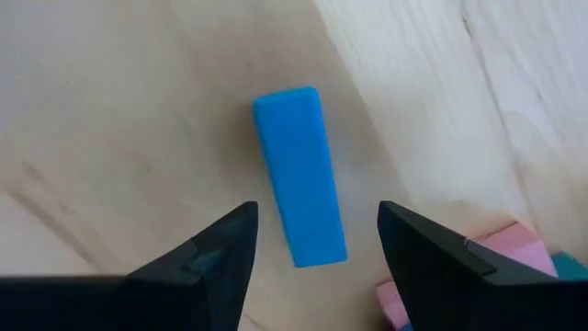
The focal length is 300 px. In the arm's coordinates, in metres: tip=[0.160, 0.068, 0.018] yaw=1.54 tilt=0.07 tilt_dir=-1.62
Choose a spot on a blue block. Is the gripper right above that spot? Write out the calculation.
Blue block: at (300, 175)
Where the gripper would land: (321, 200)
Gap right in the image ≈ -0.008 m
Gap up in the image ≈ 0.011 m
Image right, in the arm's axes = (cos(yaw), sin(yaw)) = (cos(1.54), sin(1.54)) = (0.031, 1.000)
Image up, in the arm's axes = (-sin(yaw), cos(yaw)) = (-1.000, 0.031)
Move = gap right × image right + gap up × image up = -0.008 × (0.031, 1.000) + 0.011 × (-1.000, 0.031) = (-0.011, -0.008) m
Goal = tip + move = (0.160, 0.068) + (-0.011, -0.008) = (0.149, 0.060) m
Distance to move = √((-0.011)² + (-0.008)²) = 0.014 m
Lined up (within 0.02 m)? 0.014 < 0.02, so yes
